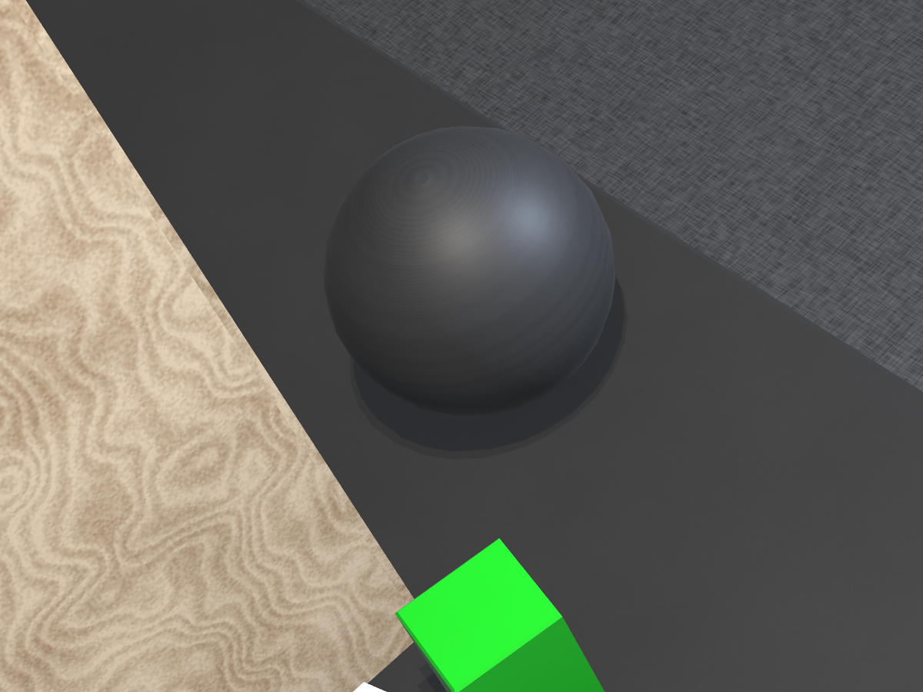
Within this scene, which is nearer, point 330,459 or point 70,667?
point 70,667

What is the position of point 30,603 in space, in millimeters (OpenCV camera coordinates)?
(-88, 52, 477)

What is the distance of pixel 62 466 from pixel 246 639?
80 millimetres

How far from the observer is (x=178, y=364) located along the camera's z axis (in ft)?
1.537

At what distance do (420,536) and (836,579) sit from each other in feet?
0.348

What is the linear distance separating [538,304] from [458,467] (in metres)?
0.061

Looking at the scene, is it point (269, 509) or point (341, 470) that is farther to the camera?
point (341, 470)

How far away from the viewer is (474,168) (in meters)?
0.551

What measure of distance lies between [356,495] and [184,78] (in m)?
0.178

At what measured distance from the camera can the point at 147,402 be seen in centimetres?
46.8

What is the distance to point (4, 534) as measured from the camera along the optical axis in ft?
1.518

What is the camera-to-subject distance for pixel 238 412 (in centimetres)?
48.6

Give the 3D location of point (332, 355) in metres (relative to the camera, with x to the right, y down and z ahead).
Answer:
(-0.034, 0.003, 0.626)

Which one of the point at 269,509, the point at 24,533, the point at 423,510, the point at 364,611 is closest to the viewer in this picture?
the point at 24,533

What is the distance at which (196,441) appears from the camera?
1.583ft

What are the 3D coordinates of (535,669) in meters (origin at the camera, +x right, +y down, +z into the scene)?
(0.016, 0.071, 0.512)

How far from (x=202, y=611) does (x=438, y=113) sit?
0.680 feet

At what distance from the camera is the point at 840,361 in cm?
57.1

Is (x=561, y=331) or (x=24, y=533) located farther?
(x=561, y=331)

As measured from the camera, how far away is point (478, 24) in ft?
6.029

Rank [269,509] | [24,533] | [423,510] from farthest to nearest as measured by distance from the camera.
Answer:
[423,510] → [269,509] → [24,533]

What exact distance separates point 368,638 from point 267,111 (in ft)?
0.661

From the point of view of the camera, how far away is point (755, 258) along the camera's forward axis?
160.5cm
